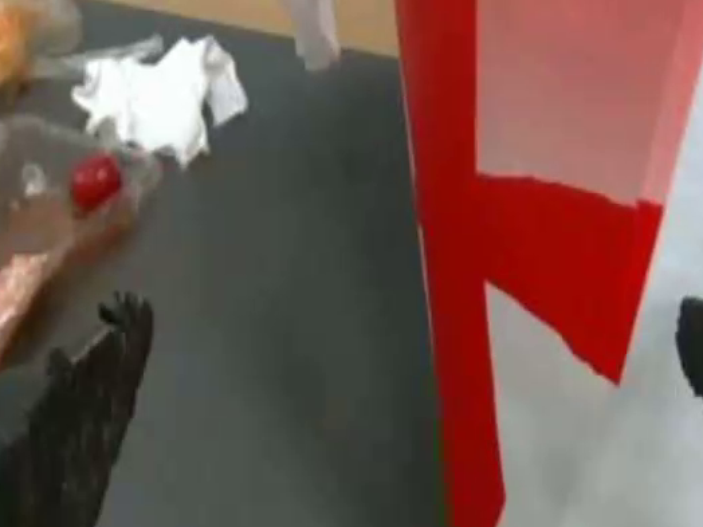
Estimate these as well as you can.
[request] Next, the distance between the crumpled tissue seen at (158, 94) and point (160, 474). (Unit: cm) Roughly is fine.
[reply] ~21 cm
[request] quick check: point (160, 474) or the crumpled tissue seen at (158, 94) closer to cam?
[reply] That would be point (160, 474).
[request] What is the depth value of point (258, 293)? (Unit: cm) Roughly is fine.
[reply] Approximately 36 cm.
[request] For this image, is the camera closer to point (7, 124) or not, when compared with point (328, 508)? (Y/N)
[reply] N
[request] Say how far point (314, 386) is from point (258, 293). (Unit: cm) Roughly is fine.
[reply] Looks like 6 cm.
[request] So which is further, point (529, 382) or point (314, 386)?
[reply] point (314, 386)
[request] Quick one: depth of point (568, 502)? (Unit: cm) Roughly is fine.
[reply] That's 15 cm.
[request] how far away is point (568, 502) from point (328, 508)
(Unit: cm) Roughly is fine.
[reply] That's roughly 15 cm.
